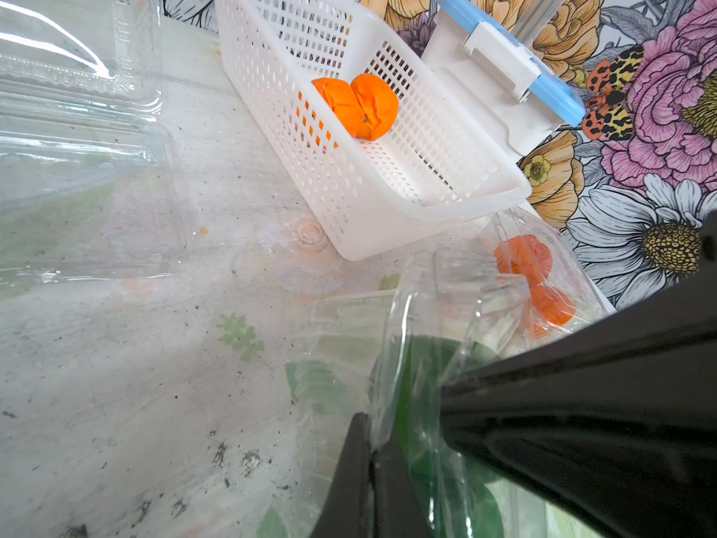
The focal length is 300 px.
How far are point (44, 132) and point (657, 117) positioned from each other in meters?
0.822

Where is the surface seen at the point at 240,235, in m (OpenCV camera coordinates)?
(-0.089, -0.025, 0.233)

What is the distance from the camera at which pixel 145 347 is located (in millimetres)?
169

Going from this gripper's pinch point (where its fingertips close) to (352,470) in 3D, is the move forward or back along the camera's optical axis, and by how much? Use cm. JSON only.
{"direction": "back", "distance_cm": 2.4}

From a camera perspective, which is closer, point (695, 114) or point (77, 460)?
point (77, 460)

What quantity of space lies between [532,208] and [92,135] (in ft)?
2.277

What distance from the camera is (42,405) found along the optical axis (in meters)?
0.140

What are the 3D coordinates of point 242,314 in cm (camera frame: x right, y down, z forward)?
(-7.5, 2.8, 20.2)

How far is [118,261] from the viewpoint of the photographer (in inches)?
7.29

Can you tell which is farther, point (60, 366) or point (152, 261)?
point (152, 261)

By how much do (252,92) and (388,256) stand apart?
19.9 centimetres

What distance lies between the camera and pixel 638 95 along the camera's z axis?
0.523 m

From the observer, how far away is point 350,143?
203 millimetres

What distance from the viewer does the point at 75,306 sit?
164mm

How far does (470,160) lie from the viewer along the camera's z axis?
37.9 cm

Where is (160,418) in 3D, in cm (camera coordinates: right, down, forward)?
(-9.7, 6.9, 15.6)

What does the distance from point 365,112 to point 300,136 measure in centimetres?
15.2

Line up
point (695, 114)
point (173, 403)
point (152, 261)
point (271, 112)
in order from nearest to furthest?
point (173, 403)
point (152, 261)
point (271, 112)
point (695, 114)

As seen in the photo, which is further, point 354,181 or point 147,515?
point 354,181

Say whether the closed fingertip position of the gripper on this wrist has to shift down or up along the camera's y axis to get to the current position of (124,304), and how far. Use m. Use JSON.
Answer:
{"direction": "up", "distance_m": 0.030}

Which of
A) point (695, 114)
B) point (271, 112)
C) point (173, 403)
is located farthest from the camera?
point (695, 114)

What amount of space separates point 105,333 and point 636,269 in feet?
2.545

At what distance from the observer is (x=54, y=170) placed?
19.6cm

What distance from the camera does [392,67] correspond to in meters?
0.438

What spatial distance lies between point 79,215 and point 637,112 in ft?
2.642

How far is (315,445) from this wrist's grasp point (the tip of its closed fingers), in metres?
0.102

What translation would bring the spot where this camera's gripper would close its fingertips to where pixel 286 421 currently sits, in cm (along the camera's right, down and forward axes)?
(-4.7, 3.5, 8.4)
